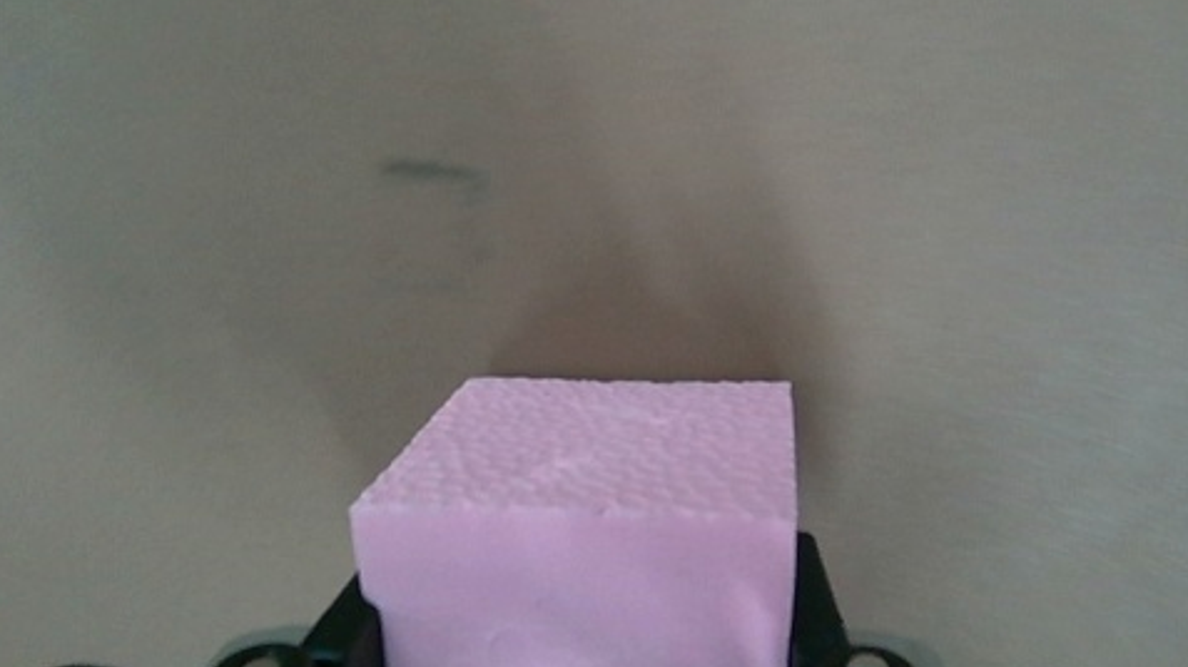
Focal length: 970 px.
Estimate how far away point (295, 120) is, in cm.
17.9
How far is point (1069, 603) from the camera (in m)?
0.18
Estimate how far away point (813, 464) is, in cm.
17.8
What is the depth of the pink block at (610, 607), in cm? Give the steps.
Actual size ≈ 5.6 cm
Endpoints: (379, 607), (788, 607)
Apparent size = 788 - 379 = 409 px
Depth = focal length · actual size / apparent size = 970 · 5.6 / 409 = 13.3 cm
